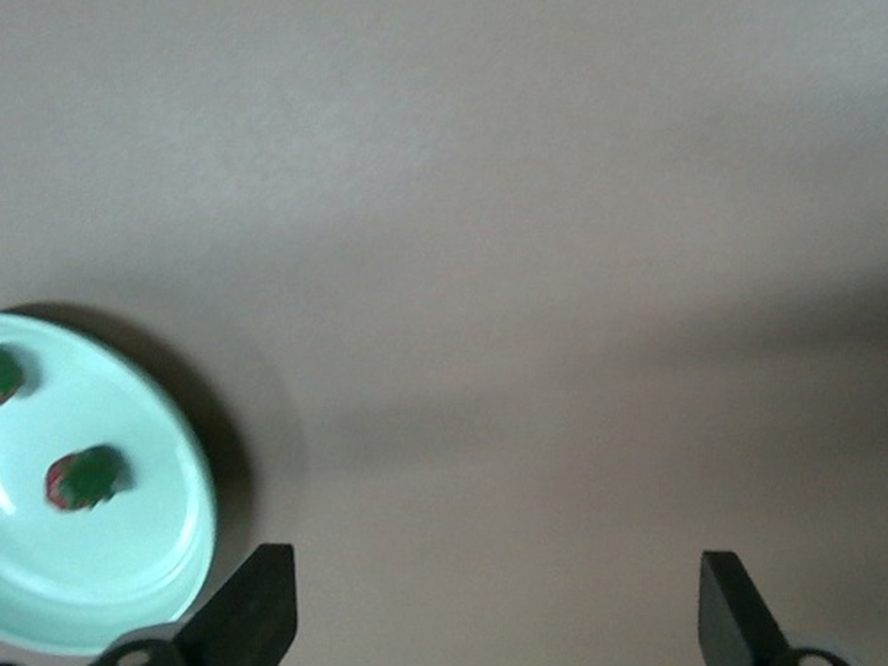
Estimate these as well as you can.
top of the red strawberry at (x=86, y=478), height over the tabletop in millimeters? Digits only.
36

